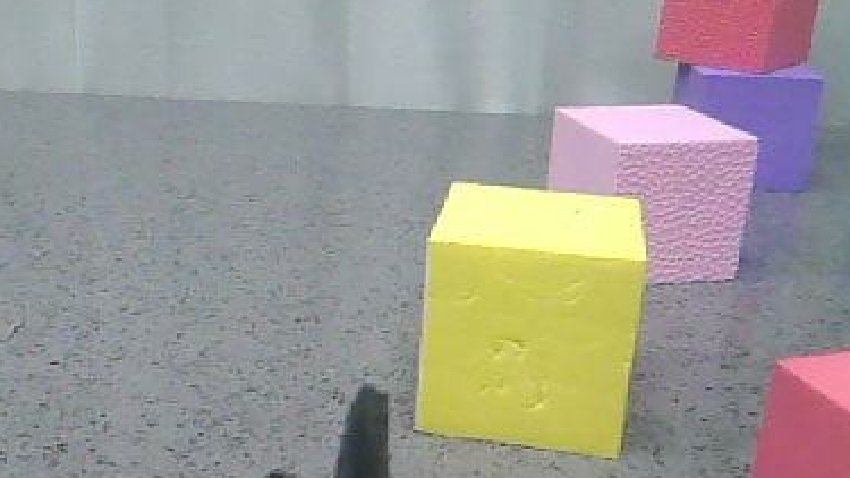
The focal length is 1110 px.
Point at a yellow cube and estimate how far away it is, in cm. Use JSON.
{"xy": [533, 270], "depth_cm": 30.7}
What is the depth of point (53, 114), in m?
0.704
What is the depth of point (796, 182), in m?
0.587
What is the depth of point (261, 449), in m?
0.321
